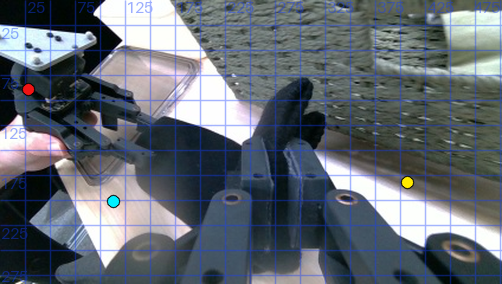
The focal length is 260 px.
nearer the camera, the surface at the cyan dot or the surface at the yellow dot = surface at the yellow dot
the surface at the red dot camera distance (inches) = 9.3
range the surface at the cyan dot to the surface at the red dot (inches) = 5.3
